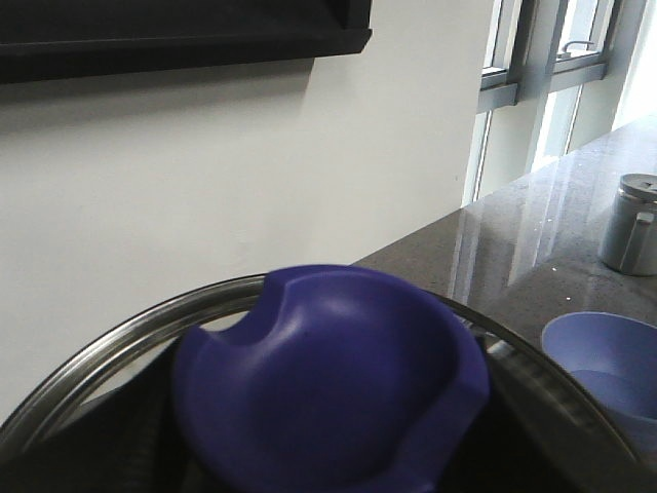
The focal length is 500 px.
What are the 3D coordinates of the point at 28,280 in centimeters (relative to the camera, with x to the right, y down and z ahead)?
(-23.8, 4.3, 40.4)

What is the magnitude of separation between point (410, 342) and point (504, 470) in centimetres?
2.9

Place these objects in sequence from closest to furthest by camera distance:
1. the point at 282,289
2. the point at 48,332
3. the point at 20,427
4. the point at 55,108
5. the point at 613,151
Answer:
the point at 282,289 < the point at 20,427 < the point at 55,108 < the point at 48,332 < the point at 613,151

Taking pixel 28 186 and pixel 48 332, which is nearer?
pixel 28 186

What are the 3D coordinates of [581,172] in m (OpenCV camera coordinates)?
(0.559, -0.119, 1.131)

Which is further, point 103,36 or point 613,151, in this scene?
point 613,151

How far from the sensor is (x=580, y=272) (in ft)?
2.42

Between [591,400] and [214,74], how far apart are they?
1.328ft

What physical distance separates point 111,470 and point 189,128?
434 millimetres

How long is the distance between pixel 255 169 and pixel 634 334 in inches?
16.46

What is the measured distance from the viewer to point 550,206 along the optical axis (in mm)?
945

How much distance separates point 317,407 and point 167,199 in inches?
16.34

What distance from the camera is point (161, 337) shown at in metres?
0.18

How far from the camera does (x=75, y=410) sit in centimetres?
15.8

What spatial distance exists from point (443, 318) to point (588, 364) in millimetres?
502

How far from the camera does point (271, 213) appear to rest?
0.58 m

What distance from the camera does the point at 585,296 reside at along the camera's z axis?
0.68 meters

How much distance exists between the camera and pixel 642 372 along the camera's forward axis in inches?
19.80

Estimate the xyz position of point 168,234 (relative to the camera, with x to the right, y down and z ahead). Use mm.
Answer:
(-153, 8, 486)

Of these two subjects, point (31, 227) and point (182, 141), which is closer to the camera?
point (31, 227)

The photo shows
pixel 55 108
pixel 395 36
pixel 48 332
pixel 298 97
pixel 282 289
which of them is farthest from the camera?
pixel 395 36

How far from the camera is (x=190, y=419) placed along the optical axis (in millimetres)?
77

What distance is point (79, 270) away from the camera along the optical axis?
0.43 meters
